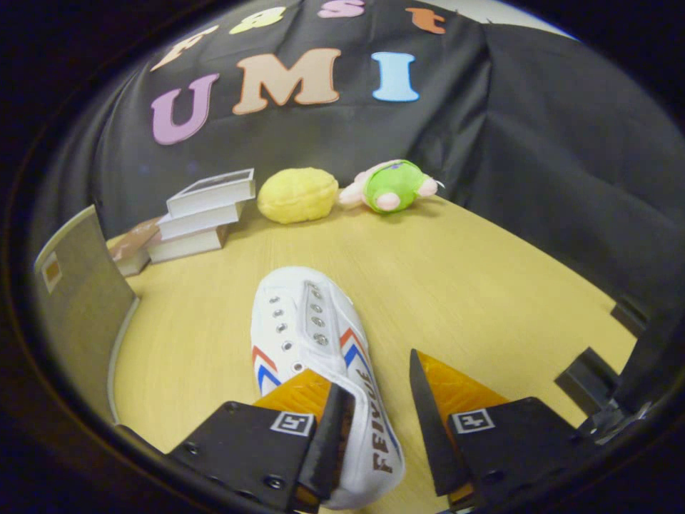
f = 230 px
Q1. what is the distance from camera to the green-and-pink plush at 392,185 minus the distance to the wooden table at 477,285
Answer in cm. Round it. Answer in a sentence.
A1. Relative to the camera, the green-and-pink plush at 392,185 is deeper than the wooden table at 477,285 by 18 cm.

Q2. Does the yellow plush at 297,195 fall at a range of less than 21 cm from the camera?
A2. no

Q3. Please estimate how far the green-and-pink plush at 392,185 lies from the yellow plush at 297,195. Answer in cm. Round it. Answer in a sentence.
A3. The 3D distance between the green-and-pink plush at 392,185 and the yellow plush at 297,195 comes to 18 cm.

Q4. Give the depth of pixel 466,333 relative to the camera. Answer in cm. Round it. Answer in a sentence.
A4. Judging by eye, pixel 466,333 is 20 cm from the camera.

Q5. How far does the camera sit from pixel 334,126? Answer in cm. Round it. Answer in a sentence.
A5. From the lens, pixel 334,126 is about 73 cm away.

